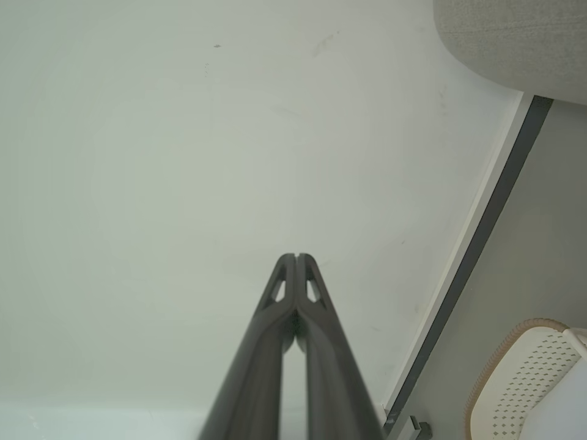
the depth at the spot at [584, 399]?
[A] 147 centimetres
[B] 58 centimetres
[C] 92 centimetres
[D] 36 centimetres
D
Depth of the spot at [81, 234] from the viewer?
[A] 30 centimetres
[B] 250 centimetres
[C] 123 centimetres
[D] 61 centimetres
D
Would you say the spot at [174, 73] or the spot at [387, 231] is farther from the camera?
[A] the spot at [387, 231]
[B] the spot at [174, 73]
A
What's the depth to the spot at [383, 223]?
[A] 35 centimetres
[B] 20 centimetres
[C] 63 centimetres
C
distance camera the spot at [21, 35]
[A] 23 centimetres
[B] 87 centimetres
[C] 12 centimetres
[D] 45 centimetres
D
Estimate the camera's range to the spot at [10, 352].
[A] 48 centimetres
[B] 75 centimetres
B
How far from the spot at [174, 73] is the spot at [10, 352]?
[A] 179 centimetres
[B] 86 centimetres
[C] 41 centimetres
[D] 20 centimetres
B
